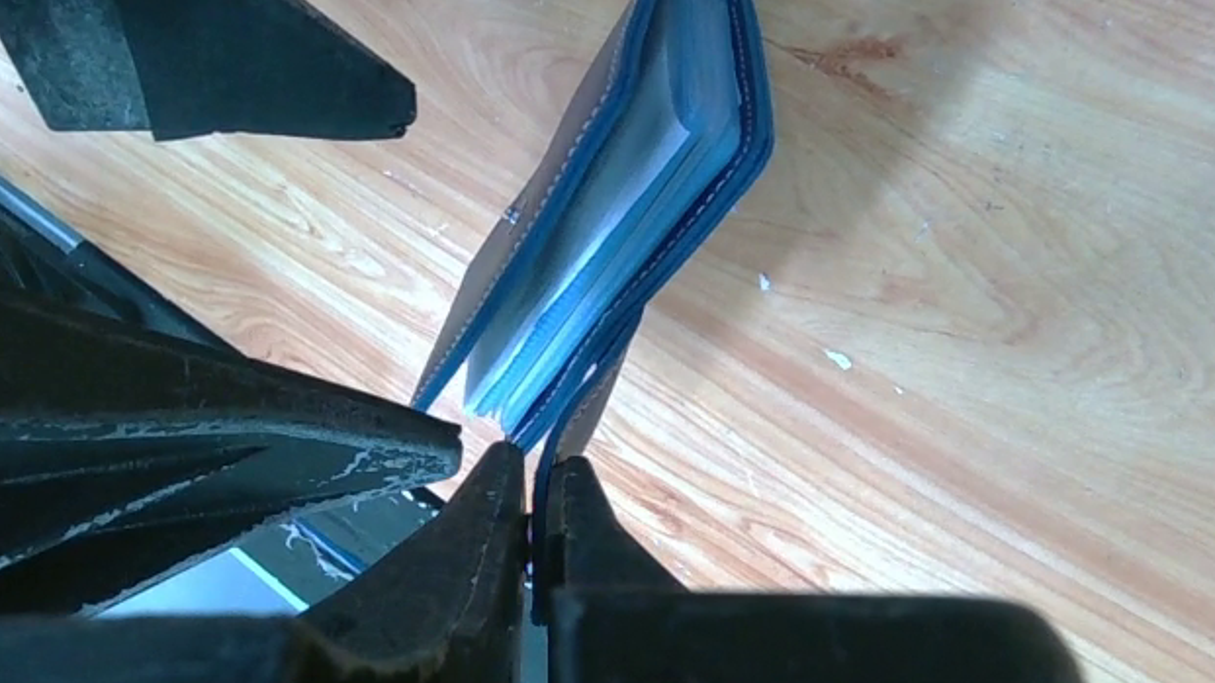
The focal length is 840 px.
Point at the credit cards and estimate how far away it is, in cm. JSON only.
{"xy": [605, 202], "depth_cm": 15.0}
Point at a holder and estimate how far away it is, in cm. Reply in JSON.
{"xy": [713, 85], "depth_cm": 14.4}
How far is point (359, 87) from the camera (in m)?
0.179
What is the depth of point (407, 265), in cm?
27.9
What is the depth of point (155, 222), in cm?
35.3
